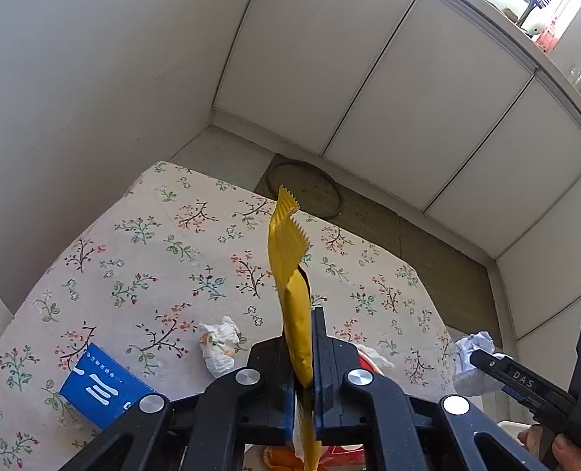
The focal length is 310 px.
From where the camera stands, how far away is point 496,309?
0.96m

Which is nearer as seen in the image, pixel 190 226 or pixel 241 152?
pixel 190 226

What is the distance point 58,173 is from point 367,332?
515mm

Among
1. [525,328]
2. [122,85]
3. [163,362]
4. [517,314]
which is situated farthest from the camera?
[517,314]

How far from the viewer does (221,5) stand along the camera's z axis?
1.869 ft

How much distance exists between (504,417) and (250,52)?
1355 millimetres

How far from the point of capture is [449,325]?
820 mm

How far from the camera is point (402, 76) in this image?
2.378 feet

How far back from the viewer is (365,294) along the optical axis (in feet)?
1.32

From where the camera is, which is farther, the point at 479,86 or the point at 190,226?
the point at 479,86

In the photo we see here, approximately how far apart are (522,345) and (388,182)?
0.71m

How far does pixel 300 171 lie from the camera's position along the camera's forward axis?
3.311ft

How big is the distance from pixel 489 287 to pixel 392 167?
25.41 inches

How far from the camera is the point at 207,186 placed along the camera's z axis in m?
0.42

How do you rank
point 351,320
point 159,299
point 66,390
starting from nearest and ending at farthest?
point 66,390 < point 159,299 < point 351,320

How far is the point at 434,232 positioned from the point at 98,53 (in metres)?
1.13

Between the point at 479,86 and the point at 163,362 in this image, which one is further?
the point at 479,86

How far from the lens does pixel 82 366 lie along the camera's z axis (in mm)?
191

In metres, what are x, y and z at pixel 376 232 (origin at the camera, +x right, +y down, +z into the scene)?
(0.276, -0.011, 0.964)

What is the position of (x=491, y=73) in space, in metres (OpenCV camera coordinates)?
(0.549, -0.457, 0.630)

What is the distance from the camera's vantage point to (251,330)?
0.31 meters

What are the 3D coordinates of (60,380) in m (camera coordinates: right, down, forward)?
(-0.214, 0.130, 0.200)

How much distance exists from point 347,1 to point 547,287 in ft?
3.41
